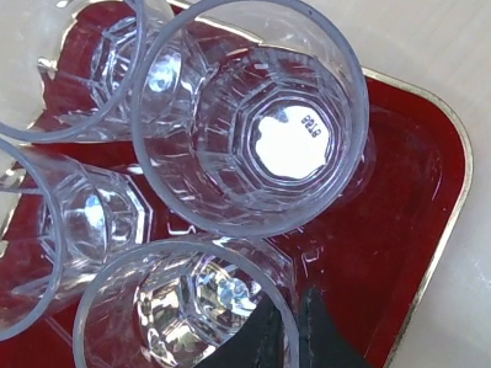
The gripper must shift which way to line up with the dark red tray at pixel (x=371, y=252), left or right? -> right
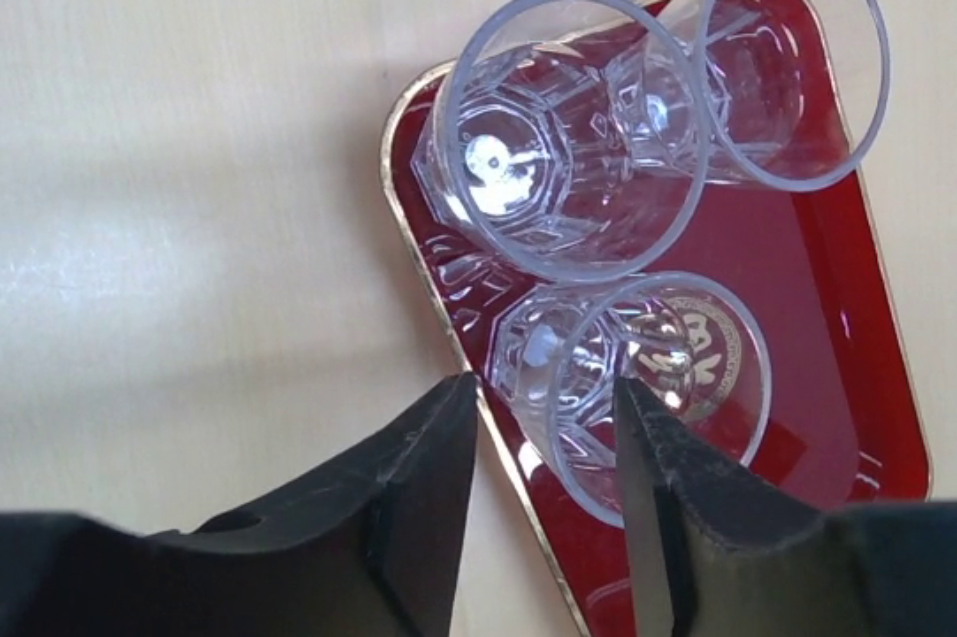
The gripper must shift which way to line up with the dark red tray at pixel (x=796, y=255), left or right? -> right
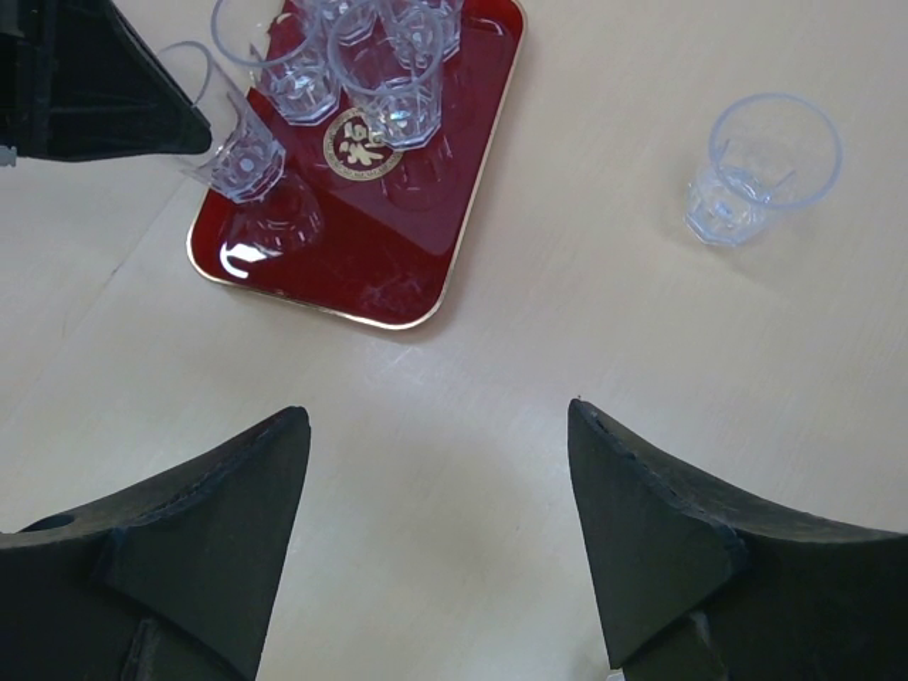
The gripper must shift which way to line up with the dark red tray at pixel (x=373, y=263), left or right? -> left
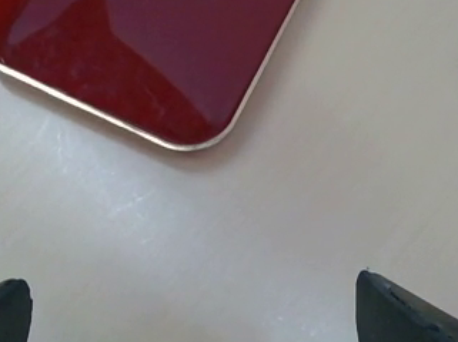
The gripper must shift which way to line up with the dark red tray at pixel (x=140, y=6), left or right? -> left
